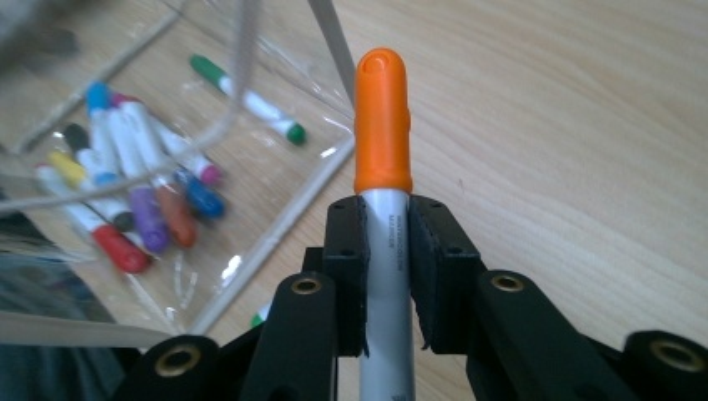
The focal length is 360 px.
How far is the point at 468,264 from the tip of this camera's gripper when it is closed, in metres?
0.041

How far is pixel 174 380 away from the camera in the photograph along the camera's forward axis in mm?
52

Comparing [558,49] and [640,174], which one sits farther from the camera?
[558,49]

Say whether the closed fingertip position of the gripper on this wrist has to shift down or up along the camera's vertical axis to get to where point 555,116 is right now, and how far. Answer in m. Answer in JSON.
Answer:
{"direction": "up", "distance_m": 0.068}

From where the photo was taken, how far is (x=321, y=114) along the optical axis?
0.945 feet

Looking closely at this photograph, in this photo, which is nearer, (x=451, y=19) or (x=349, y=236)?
(x=349, y=236)

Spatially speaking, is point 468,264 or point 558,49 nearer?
point 468,264

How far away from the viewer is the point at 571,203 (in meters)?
0.236

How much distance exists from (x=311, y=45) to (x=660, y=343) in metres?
0.318

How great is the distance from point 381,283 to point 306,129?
0.690 ft

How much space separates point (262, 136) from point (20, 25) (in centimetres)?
30.8

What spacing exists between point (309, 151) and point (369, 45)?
0.366ft

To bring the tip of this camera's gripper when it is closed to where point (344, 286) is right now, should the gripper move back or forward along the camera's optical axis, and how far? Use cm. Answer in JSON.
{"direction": "back", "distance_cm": 3.5}

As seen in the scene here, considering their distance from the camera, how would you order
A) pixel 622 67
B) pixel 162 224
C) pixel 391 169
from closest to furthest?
pixel 391 169
pixel 162 224
pixel 622 67

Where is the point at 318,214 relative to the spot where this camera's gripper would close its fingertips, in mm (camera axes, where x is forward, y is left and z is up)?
(143, 34, -4)

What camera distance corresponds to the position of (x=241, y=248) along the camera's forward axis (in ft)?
0.828

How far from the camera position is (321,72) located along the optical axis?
305 millimetres

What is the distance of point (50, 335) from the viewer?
5.73 inches

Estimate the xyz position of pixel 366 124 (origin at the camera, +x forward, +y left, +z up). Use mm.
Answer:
(121, -4, 25)

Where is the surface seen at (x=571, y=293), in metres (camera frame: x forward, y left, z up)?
(0.216, -0.131, -0.056)

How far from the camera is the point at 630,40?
27.8 cm

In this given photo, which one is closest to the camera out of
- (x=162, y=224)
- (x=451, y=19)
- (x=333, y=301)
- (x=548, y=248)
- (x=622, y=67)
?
(x=333, y=301)

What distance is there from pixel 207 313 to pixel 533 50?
1.017 ft

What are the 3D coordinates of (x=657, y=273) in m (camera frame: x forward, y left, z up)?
(0.214, -0.181, -0.043)

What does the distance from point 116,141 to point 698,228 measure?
402 mm

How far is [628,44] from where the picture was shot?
277mm

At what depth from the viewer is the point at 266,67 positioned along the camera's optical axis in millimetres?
315
